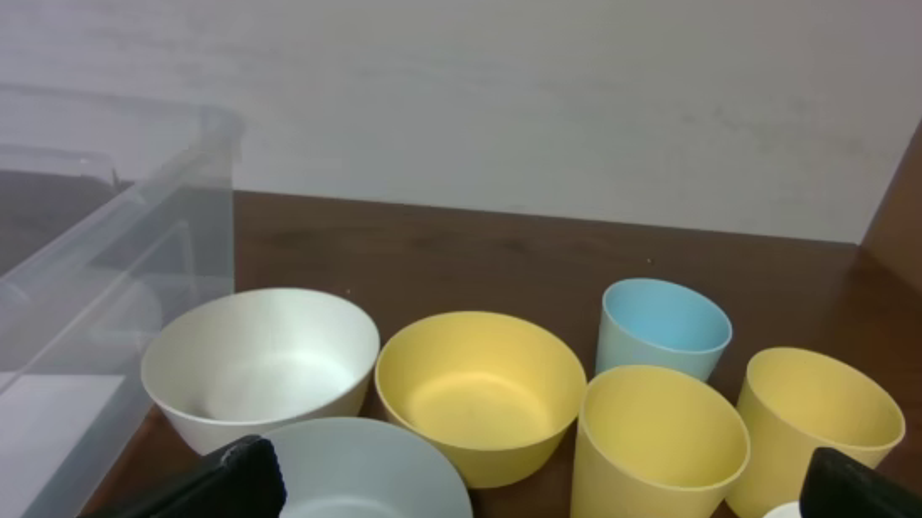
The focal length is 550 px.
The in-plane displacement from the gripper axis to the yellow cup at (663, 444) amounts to 6.6 cm to the right and 12.0 cm down.
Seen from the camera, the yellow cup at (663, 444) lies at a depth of 28.2 cm.
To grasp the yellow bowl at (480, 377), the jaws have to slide left.
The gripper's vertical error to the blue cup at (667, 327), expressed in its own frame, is 9.8 cm down.
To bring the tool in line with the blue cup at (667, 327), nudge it right.
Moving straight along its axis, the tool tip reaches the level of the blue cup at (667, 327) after 24.1 cm.
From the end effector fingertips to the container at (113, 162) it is 39.6 cm.
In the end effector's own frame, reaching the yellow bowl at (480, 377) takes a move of 3.7 cm to the left, 13.5 cm down and 23.7 cm forward.
